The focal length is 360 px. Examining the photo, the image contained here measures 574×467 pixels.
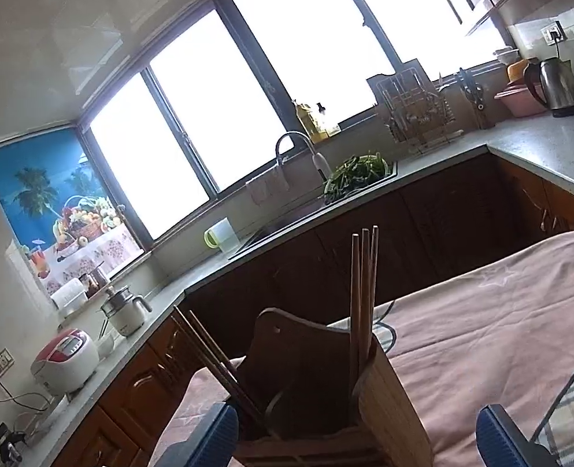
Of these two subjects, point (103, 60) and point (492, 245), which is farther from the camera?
point (103, 60)

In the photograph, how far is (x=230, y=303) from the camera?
1574 mm

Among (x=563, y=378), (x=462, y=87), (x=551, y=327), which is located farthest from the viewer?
(x=462, y=87)

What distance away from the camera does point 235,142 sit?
2.142m

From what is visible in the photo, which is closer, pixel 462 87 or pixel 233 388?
pixel 233 388

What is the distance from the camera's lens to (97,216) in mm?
2224

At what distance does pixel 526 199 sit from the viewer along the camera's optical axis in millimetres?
849

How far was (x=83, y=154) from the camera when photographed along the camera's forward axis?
7.523 ft

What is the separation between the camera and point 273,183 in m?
1.913

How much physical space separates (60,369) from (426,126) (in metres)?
1.790

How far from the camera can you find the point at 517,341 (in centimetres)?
30.8

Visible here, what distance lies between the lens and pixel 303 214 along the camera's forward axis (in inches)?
64.74

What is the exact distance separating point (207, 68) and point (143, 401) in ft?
6.071

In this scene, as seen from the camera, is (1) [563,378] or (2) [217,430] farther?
(1) [563,378]

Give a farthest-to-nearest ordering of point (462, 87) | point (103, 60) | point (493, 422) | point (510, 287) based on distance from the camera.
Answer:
point (103, 60)
point (462, 87)
point (510, 287)
point (493, 422)

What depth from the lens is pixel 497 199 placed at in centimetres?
110.1

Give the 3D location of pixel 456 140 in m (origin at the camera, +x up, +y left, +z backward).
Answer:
(0.423, -0.691, -1.361)

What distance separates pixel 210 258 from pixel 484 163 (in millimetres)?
1542

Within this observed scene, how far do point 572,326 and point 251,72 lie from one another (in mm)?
2065

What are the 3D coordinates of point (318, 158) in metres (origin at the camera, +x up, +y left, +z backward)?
(0.360, -0.142, -1.686)

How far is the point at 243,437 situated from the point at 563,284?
1.313ft

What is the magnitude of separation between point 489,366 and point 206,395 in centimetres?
50.2

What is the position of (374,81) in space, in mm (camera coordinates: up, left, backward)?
(729, -370, -1541)
